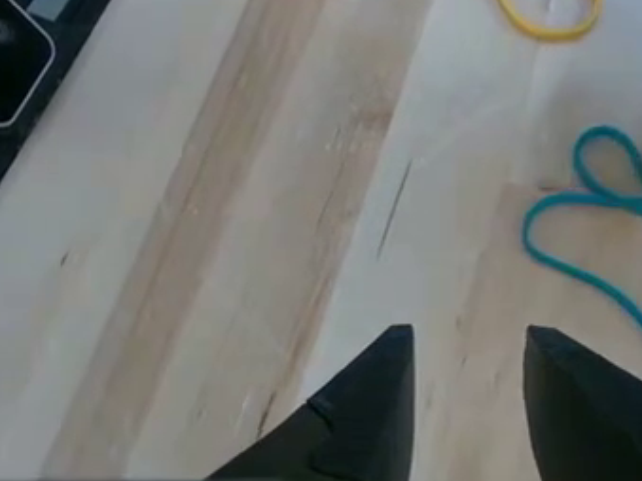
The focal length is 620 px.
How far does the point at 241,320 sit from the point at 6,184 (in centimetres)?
11.5

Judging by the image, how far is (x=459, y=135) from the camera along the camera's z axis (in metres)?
0.214

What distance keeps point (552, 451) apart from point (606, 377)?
0.049 feet

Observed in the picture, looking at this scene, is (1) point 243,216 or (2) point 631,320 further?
(1) point 243,216

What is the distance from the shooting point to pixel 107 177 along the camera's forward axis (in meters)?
0.245

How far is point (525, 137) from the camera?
0.678 ft

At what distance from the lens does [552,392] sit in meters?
0.086

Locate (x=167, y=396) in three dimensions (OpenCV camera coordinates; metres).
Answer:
(-0.047, 0.049, 0.200)

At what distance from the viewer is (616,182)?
0.191 metres

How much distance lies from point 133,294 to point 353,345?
7.9 centimetres

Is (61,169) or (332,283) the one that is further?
(61,169)

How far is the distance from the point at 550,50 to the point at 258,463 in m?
0.205

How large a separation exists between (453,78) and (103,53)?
0.484 feet

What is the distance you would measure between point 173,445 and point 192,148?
107 millimetres

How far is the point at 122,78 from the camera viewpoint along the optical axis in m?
0.265

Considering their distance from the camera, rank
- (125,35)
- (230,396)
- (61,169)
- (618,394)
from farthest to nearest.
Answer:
(125,35) → (61,169) → (230,396) → (618,394)

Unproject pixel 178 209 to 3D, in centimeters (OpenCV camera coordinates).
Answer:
(-4.9, -1.1, 23.0)

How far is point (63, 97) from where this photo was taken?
26.9 cm

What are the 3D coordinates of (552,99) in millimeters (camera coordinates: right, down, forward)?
(82, -50, 210)

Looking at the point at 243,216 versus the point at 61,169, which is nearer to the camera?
the point at 243,216

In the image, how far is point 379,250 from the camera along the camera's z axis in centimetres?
20.3

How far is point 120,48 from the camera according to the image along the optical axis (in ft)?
0.897

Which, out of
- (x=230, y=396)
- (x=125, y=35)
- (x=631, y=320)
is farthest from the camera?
(x=125, y=35)
